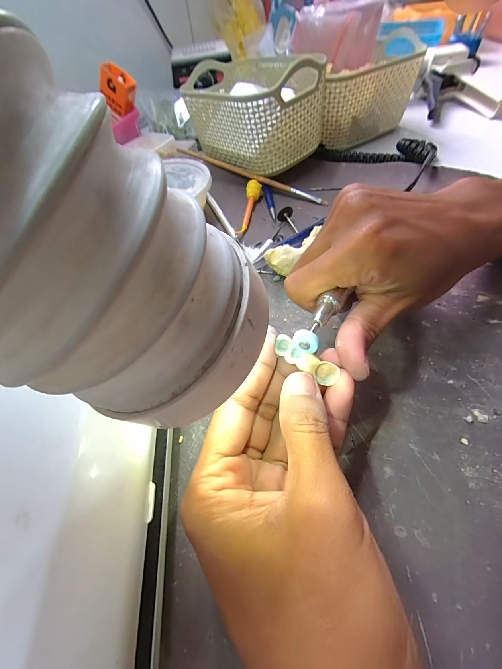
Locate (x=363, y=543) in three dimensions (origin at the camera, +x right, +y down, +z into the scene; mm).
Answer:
(34, 62, 84)

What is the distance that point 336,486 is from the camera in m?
0.093

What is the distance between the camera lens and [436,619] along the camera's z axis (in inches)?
4.76

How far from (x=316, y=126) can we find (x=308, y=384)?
327 mm

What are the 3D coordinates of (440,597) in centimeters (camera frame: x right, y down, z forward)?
(8.4, 11.7, 12.4)

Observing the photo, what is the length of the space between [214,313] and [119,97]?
45.3 cm

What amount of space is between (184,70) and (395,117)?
331 millimetres

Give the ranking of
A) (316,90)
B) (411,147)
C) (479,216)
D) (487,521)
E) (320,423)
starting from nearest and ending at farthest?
(320,423)
(487,521)
(479,216)
(316,90)
(411,147)

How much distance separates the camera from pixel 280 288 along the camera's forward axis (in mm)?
243

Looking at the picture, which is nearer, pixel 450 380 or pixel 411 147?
pixel 450 380

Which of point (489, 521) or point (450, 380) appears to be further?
point (450, 380)

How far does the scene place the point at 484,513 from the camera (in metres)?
0.140

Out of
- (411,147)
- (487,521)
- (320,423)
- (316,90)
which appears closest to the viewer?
(320,423)

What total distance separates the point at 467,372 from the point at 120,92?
48.6 centimetres

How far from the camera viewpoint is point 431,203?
0.517 ft

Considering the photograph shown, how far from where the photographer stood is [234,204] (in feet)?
1.077

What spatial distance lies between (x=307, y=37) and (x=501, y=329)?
16.71 inches

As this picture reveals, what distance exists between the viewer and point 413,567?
131 mm

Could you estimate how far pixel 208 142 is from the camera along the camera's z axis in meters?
0.365

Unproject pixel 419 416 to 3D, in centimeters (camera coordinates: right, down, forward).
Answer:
(10.2, 5.0, 17.0)

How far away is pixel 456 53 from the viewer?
42.6 centimetres

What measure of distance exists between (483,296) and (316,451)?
0.683ft
